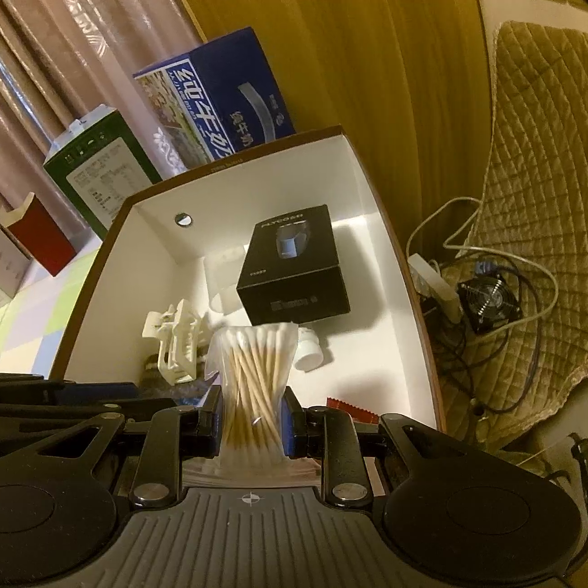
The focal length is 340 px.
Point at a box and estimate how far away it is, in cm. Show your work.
Pixel: (290, 280)
Endpoints: (238, 280), (338, 258)
Span in the image = sqrt((338 - 238)^2 + (280 - 258)^2) = 102 px
Actual span ≈ 7.8 cm
Depth = focal length * actual span / span in the image = 340 * 7.8 / 102 = 26.0 cm
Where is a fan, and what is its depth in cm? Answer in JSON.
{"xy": [488, 301], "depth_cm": 52.7}
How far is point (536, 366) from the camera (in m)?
0.440
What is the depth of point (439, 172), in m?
0.585
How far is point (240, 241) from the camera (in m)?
0.390
